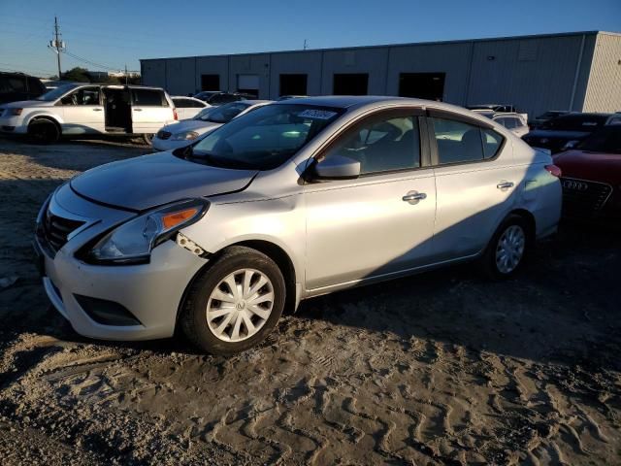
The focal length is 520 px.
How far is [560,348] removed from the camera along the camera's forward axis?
12.4 feet

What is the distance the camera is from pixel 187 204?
3121 mm

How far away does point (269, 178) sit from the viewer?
3438 millimetres

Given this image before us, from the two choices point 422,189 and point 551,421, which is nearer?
point 551,421

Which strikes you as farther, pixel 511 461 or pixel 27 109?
pixel 27 109

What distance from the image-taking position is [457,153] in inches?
176

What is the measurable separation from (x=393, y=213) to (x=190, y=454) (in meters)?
2.19

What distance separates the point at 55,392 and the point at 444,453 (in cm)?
212

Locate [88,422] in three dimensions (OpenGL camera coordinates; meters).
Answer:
(-1.13, -0.97, -2.67)

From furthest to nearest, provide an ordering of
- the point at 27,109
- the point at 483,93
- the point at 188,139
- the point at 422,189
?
the point at 483,93, the point at 27,109, the point at 188,139, the point at 422,189

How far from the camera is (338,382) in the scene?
124 inches

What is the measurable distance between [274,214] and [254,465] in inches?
58.7

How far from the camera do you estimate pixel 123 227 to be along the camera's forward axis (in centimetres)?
298

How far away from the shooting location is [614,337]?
13.1 ft

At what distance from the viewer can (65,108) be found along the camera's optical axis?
44.5 feet

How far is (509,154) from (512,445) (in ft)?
9.58

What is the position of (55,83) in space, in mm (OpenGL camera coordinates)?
(-13821, 8082, -28391)

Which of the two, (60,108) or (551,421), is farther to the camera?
(60,108)

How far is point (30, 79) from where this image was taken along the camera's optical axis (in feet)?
51.7

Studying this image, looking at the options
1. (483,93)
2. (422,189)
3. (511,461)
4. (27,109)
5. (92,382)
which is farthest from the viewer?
(483,93)

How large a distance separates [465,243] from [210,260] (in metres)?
2.40

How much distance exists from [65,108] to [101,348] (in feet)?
39.4

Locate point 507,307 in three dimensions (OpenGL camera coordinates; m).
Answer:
(1.68, -0.63, -4.46)
